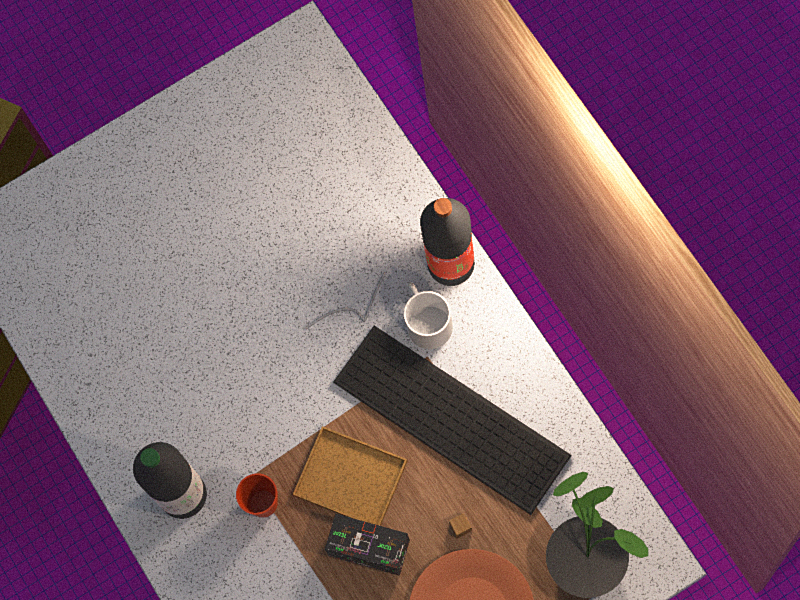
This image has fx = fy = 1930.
What distance separates point (532, 597) from the camera? Write numbers in words.
Answer:
three hundred thirty-seven centimetres
What depth does the camera see the cup at (257, 495) at? Write numbers in words.
Answer:
three hundred forty-eight centimetres
Please give distance of the cup at (257, 495) from the bottle at (169, 480). Write numbers in words.
Answer:
twenty-seven centimetres
Relative to the camera, is the block at (460, 525) farther off than point (150, 3)?
Answer:
no
What distance is point (93, 503) from the camera at? Write numbers in words.
Answer:
four hundred forty-six centimetres
what is distance of the bottle at (169, 480) to the camera
Write numbers in words.
Answer:
three hundred twenty-five centimetres
how far is it point (532, 597) to the block at (460, 525)
Write numbers in words.
Answer:
eighteen centimetres
